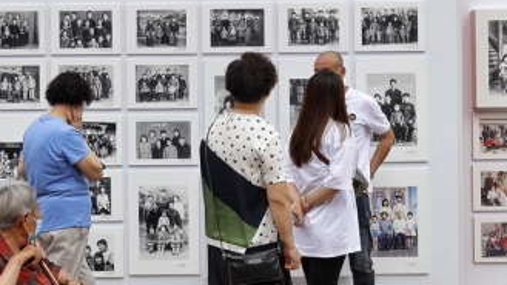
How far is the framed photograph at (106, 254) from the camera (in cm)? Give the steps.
Opposite edges: (105, 225), (105, 277)
Real size ≈ 38.6 cm
Size in pixels = 277 - 225 = 52 px
Focal length ≈ 1080 px
Distance = focal length * real size / size in pixels = 1080 * 38.6 / 52 = 801.7 cm
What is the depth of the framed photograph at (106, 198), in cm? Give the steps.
Opposite edges: (106, 169), (107, 220)
Real size ≈ 37.7 cm
Size in pixels = sqrt((107 - 106)^2 + (220 - 169)^2) = 51 px
Distance = focal length * real size / size in pixels = 1080 * 37.7 / 51 = 798.4 cm
